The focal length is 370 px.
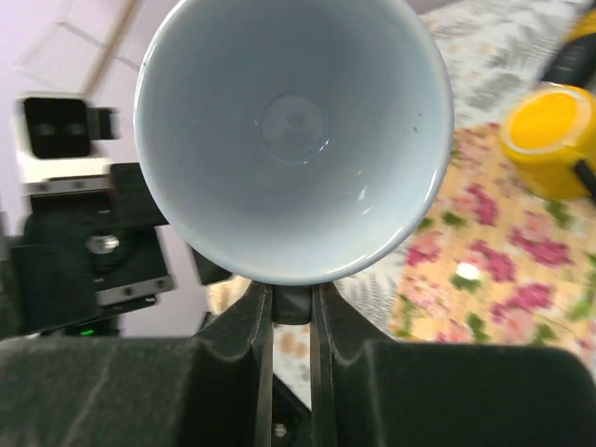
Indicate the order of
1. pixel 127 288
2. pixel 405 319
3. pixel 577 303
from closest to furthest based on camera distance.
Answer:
pixel 127 288 → pixel 577 303 → pixel 405 319

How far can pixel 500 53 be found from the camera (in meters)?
0.510

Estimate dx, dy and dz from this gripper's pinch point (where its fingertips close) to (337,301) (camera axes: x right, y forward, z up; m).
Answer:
(0.012, -0.046, -0.002)

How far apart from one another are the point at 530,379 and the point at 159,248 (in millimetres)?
253

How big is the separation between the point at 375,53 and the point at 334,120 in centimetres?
3.2

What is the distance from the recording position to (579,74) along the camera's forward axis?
0.369 m

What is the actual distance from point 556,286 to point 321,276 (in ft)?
1.176

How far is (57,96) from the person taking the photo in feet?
0.798

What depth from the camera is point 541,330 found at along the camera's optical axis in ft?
1.169

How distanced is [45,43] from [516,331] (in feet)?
2.652

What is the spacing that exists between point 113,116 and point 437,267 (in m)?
0.394

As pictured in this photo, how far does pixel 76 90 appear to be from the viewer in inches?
25.39

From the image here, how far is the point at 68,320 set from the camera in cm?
20.4

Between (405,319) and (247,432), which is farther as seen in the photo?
(405,319)

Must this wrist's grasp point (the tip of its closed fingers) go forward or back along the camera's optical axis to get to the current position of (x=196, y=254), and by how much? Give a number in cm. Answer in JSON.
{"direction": "forward", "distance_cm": 8.1}

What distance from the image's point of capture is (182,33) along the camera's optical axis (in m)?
0.096

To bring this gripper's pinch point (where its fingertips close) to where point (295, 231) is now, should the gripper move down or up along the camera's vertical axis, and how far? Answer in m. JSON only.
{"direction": "up", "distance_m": 0.018}

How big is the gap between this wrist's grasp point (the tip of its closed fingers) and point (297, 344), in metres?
0.499

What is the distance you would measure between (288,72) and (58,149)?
0.199 meters

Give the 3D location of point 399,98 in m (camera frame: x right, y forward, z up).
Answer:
(0.030, 0.110, 0.039)

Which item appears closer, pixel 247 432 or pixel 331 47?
pixel 247 432

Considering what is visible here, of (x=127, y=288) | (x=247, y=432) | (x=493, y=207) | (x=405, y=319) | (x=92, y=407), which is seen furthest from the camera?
(x=405, y=319)

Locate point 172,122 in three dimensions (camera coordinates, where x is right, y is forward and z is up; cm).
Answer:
(-3.6, 10.6, 3.1)

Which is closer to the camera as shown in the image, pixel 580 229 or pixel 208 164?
pixel 208 164

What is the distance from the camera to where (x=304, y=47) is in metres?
0.118

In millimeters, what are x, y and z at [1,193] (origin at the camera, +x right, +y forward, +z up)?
(-485, 590, 56)

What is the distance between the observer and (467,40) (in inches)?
22.16
